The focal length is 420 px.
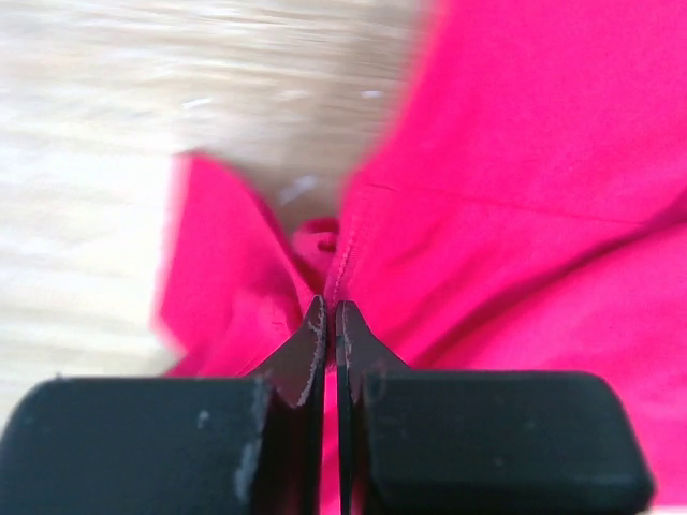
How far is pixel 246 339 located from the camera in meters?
0.21

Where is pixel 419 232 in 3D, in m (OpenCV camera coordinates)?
(0.035, -0.013, 0.201)

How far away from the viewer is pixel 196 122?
20.5 centimetres

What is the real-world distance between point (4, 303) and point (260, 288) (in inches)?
5.88

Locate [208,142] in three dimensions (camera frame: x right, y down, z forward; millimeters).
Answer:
(-67, -58, 207)

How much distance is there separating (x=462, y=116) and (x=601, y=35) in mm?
68

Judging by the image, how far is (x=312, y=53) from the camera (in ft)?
0.64

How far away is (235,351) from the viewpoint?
217 mm

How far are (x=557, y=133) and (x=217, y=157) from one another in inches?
6.43

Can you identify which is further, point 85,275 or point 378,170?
point 85,275

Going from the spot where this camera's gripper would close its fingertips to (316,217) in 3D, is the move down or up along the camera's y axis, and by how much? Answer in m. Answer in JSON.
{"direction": "up", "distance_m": 0.040}

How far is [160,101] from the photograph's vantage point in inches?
7.99

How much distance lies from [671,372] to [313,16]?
0.26 metres

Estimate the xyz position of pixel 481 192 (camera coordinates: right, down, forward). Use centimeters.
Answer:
(6.5, -3.2, 20.0)

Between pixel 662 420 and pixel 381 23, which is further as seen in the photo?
pixel 662 420

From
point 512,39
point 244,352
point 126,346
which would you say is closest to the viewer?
point 512,39

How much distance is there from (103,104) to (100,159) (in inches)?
1.05

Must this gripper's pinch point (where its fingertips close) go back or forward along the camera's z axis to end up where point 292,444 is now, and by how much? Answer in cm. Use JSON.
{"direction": "back", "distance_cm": 10.0}

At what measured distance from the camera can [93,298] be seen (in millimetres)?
231

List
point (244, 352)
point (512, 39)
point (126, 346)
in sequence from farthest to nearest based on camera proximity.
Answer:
point (126, 346), point (244, 352), point (512, 39)

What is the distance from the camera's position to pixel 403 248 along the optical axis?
0.20 metres

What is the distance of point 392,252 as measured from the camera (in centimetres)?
20.1

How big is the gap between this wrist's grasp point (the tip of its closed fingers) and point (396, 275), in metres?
0.06

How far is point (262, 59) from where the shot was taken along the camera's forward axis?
7.75 inches

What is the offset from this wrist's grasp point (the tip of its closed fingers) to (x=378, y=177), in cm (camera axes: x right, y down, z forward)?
(1.9, -5.7, 5.1)

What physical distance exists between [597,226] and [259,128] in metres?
0.17
